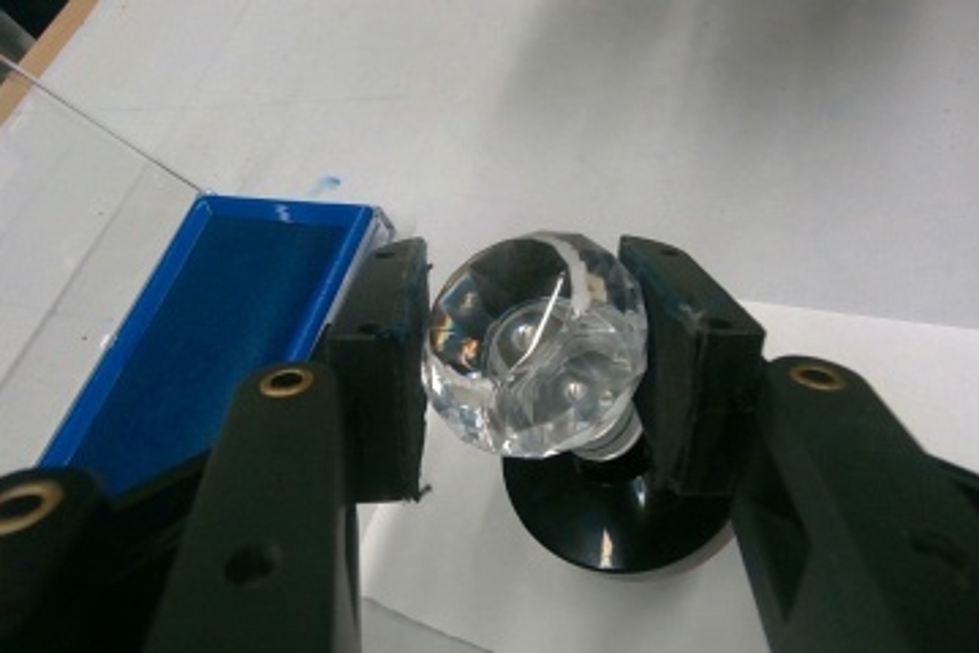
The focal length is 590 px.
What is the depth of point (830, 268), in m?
0.158
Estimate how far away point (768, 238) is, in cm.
16.8
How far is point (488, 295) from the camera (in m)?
0.077
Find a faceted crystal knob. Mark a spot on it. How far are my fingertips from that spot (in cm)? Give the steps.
Where the fingertips would meet: at (519, 301), depth ~ 10.8 cm
Faceted crystal knob: at (534, 346), depth ~ 7.1 cm
Forward = object depth - fingertip depth = 7.1 - 10.8 = -3.7 cm
Right of the fingertips ~ 0.0 cm
Down from the fingertips ~ 0.7 cm
Total distance = sqrt(forward**2 + right**2 + down**2) = sqrt((-3.7)**2 + 0.0**2 + 0.7**2) = 3.8 cm
